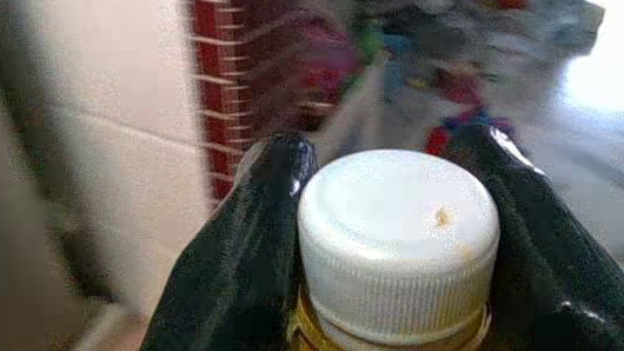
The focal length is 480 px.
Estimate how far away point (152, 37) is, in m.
0.568
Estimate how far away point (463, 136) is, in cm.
8.9
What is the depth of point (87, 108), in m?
0.680
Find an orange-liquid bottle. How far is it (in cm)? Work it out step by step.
Location: (399, 231)
Edges: (305, 278), (488, 284)
Size in the image = √((488 - 305)² + (284 - 278)²) = 183 px
True size ≈ 2.4 cm
Depth = focal length × true size / size in the image = 480 × 2.4 / 183 = 6.3 cm
